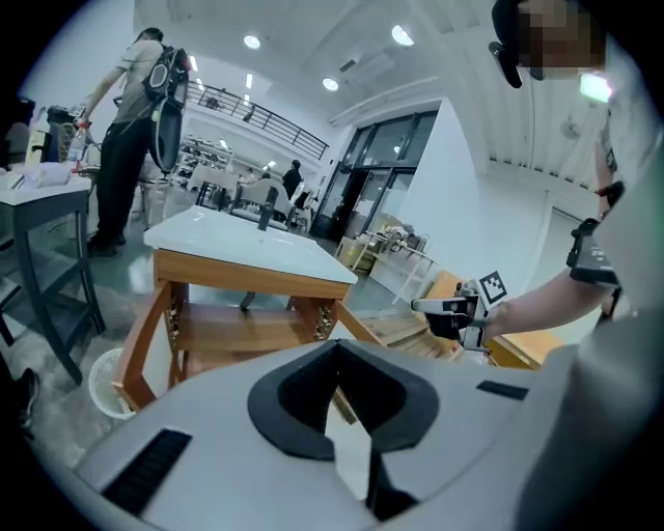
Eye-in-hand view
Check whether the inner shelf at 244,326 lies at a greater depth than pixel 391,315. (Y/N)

N

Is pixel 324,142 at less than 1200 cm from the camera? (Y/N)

Y

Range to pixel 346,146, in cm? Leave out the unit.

481.7

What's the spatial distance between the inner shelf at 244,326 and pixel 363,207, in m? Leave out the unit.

4.089

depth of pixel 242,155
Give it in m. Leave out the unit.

4.151

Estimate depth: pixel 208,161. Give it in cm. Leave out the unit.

350.6

